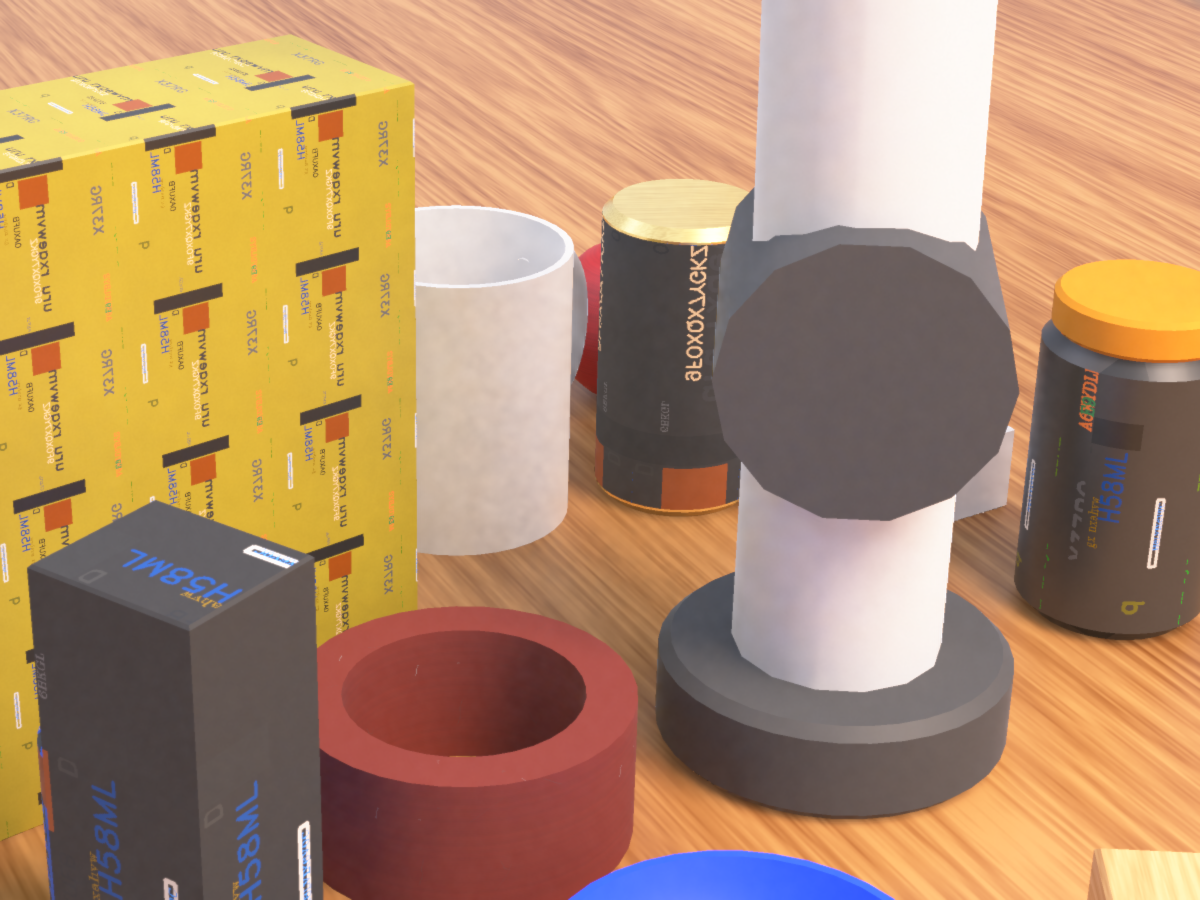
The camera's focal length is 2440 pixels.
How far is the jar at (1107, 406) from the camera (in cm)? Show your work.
Actual size: about 13.7 cm
Edge pixels: (1107, 260), (1107, 638)
Size in pixels = 638 - 260 = 378 px
Depth = focal length * actual size / size in pixels = 2440 * 13.7 / 378 = 88.4 cm
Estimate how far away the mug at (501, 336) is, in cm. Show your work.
Actual size: about 13.7 cm
Edge pixels: (501, 209), (503, 550)
Size in pixels = sqrt((503 - 501)^2 + (550 - 209)^2) = 341 px
Depth = focal length * actual size / size in pixels = 2440 * 13.7 / 341 = 98.0 cm
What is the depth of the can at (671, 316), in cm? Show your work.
Actual size: about 13.3 cm
Edge pixels: (666, 515), (675, 179)
Size in pixels = sqrt((675 - 666)^2 + (515 - 179)^2) = 336 px
Depth = focal length * actual size / size in pixels = 2440 * 13.3 / 336 = 96.6 cm
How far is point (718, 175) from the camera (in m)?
1.356
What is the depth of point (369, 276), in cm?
78.1
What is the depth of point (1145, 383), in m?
0.845
